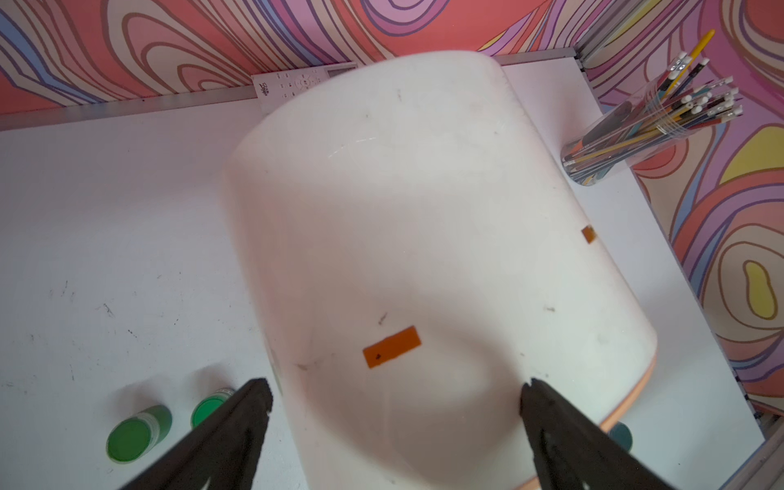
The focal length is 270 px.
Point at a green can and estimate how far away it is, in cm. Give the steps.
Location: (140, 431)
Opposite edges: (128, 418), (150, 449)
Size in the image = sqrt((150 - 128)^2 + (449 - 418)^2) = 38 px
True size ≈ 3.1 cm
Distance from the camera = focal length * true size / size in the image = 270 * 3.1 / 38 = 22.0 cm
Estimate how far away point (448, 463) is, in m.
0.096
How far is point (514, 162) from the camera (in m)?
0.130
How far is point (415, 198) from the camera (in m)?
0.116
